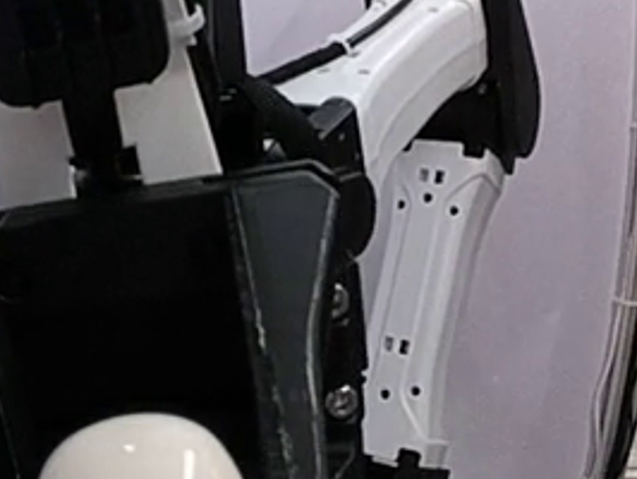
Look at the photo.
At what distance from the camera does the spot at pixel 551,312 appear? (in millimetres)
732
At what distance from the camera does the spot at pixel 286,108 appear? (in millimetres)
286
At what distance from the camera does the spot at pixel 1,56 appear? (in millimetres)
148
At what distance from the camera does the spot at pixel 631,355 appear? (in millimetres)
724
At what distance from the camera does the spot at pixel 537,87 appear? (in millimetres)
527
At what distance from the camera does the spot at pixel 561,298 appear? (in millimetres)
731
